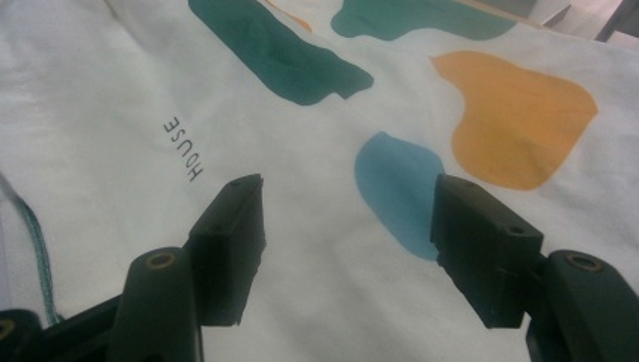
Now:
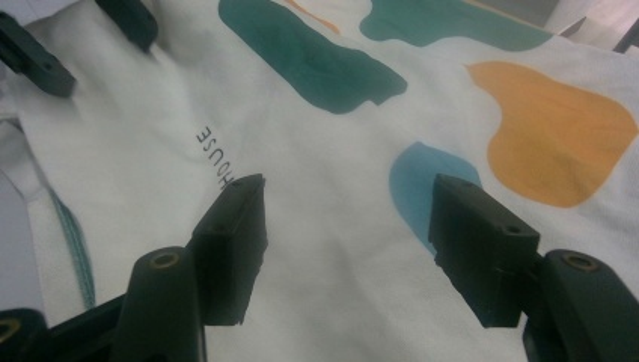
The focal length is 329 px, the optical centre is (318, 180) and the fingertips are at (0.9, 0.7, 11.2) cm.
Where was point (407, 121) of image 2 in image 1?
[372, 112]
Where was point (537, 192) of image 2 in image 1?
[499, 177]
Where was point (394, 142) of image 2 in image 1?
[359, 132]
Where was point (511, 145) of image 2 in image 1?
[474, 133]
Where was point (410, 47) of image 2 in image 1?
[379, 42]
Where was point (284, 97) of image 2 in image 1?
[251, 88]
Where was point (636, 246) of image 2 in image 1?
[593, 222]
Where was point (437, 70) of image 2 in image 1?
[403, 63]
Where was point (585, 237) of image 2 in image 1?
[544, 217]
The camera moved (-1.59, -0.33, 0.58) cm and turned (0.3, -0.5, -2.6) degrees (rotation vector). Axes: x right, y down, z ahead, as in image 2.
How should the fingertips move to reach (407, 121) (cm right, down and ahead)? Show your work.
Same point in image 1: (372, 112)
Lens distortion: small
Without the rotation = (372, 112) rotated by (-0.3, 0.5, 2.6) degrees = (378, 116)
Parallax in x = 378 - 407 = -29 px
Pixels from centre = 378 - 318 = 60 px
Depth = (focal length * move right - pixels from centre * move ahead) / parallax = (329 * (-1.59) - 60 * 0.58) / (-29) = (-523.11 - 34.8) / (-29) = -557.91 / (-29) = 19.2 cm
Right of the camera = (x - centre x) * depth / focal length = (407 - 318) * 19.2 / 329 = 5.2 cm
Down from the camera = (y - centre y) * depth / focal length = (121 - 180) * 19.2 / 329 = -3.4 cm
From the fingertips = (right, down, depth) - fingertips = (5.2, -3.4, 19.2) - (0.9, 0.7, 11.2) = (4.3, -4.1, 8.0) cm
Is that point where the fingertips would close? no
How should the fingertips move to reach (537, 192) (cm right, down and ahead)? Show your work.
Same point in image 1: (499, 177)
Lens distortion: small
Without the rotation = (499, 177) rotated by (-0.3, 0.5, 2.6) degrees = (503, 187)
Parallax in x = 503 - 537 = -34 px
Pixels from centre = 503 - 318 = 185 px
Depth = (focal length * move right - pixels from centre * move ahead) / parallax = (329 * (-1.59) - 185 * 0.58) / (-34) = (-523.11 - 107.3) / (-34) = -630.41 / (-34) = 18.5 cm
Right of the camera = (x - centre x) * depth / focal length = (537 - 318) * 18.5 / 329 = 12.3 cm
Down from the camera = (y - centre y) * depth / focal length = (192 - 180) * 18.5 / 329 = 0.7 cm
From the fingertips = (right, down, depth) - fingertips = (12.3, 0.7, 18.5) - (0.9, 0.7, 11.2) = (11.4, 0.0, 7.3) cm
Is that point where the fingertips would close? no
